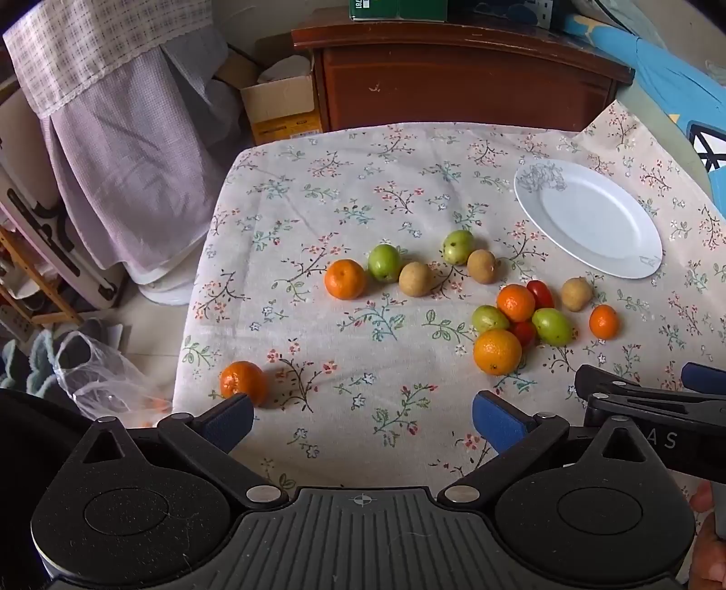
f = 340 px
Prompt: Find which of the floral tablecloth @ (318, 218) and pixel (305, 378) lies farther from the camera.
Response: The floral tablecloth @ (318, 218).

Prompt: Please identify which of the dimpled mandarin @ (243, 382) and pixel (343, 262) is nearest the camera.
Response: The dimpled mandarin @ (243, 382).

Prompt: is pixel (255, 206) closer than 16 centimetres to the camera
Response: No.

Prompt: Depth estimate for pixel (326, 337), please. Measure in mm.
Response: 262 millimetres.

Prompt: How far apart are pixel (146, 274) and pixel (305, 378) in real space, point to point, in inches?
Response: 20 inches.

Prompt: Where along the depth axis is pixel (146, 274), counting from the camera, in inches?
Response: 22 inches.

